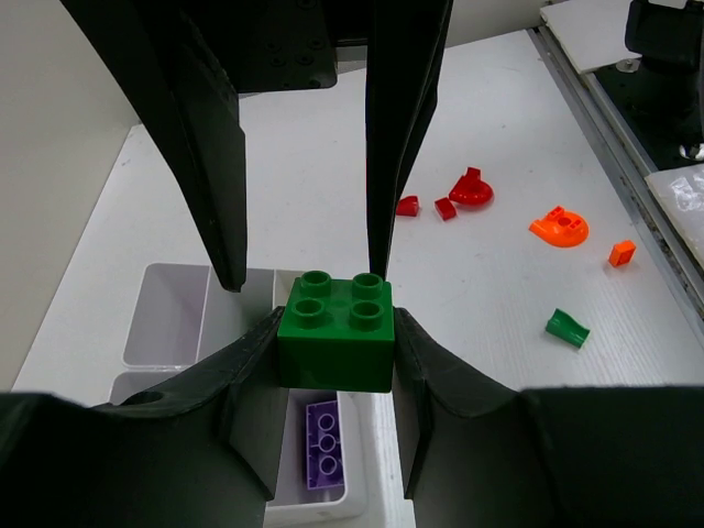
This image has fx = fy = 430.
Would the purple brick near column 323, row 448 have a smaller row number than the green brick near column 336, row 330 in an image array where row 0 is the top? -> No.
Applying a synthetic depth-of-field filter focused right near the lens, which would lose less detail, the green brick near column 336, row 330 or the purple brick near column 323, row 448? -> The green brick.
